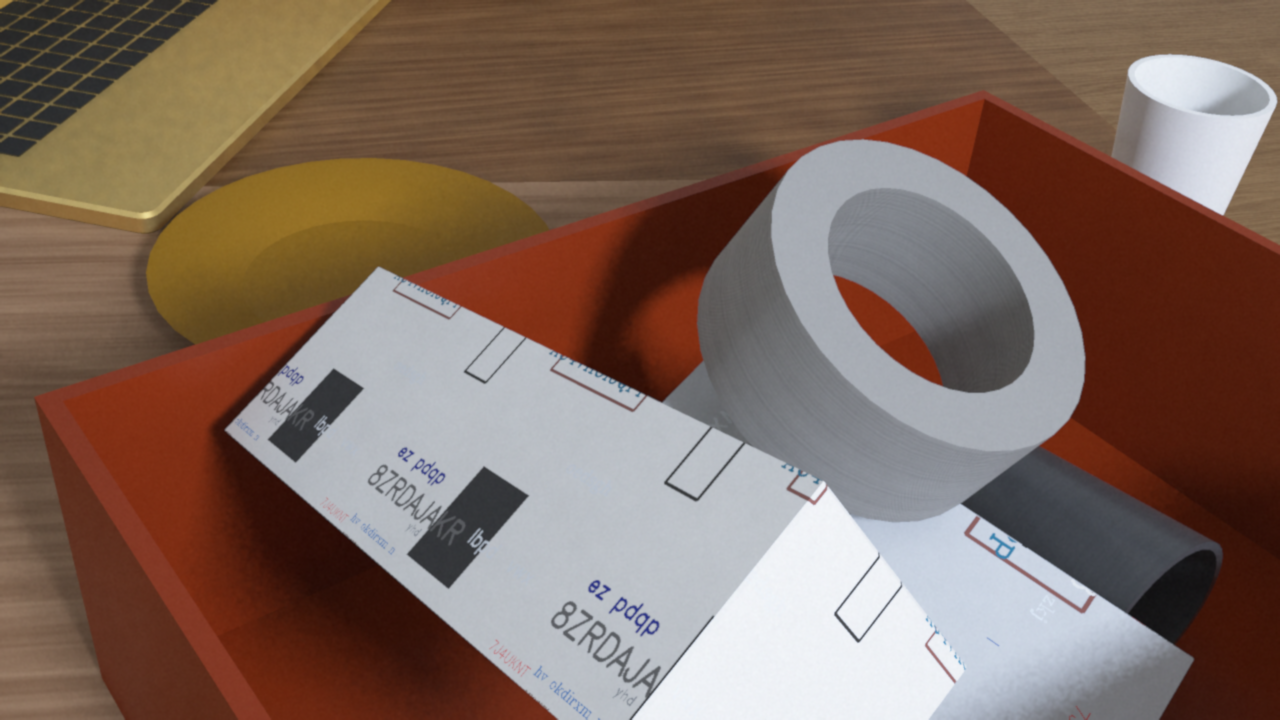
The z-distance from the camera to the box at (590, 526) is 0.305 meters.
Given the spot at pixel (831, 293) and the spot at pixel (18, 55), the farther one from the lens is the spot at pixel (18, 55).
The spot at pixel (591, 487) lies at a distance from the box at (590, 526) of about 0.011 meters.
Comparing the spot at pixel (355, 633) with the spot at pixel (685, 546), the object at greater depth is the spot at pixel (355, 633).
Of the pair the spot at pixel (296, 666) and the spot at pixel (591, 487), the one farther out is the spot at pixel (296, 666).
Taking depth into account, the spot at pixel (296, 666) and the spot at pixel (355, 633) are 0.023 meters apart.
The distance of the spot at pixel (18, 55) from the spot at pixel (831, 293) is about 0.589 meters.
